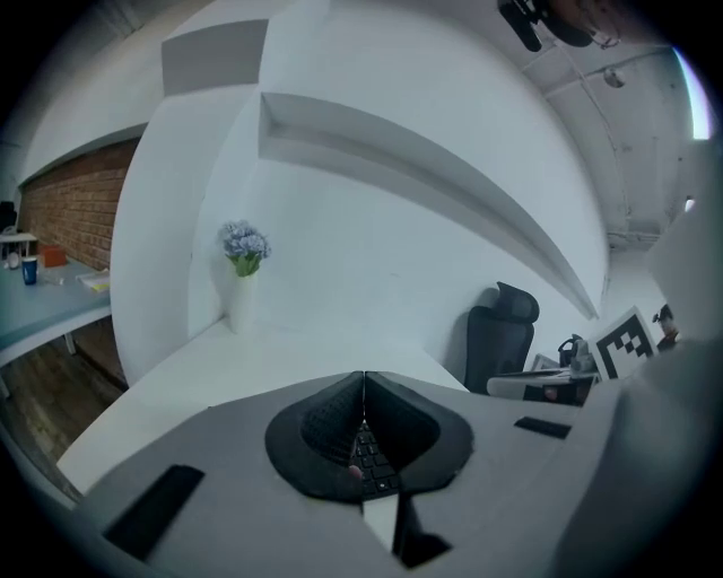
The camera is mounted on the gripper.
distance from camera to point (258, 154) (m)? 0.44 m
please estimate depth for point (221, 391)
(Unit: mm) 231 mm
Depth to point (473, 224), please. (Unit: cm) 68 cm
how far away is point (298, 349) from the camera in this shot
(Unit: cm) 47 cm
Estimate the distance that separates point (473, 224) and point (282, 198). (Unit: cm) 80 cm
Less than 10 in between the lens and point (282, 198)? No
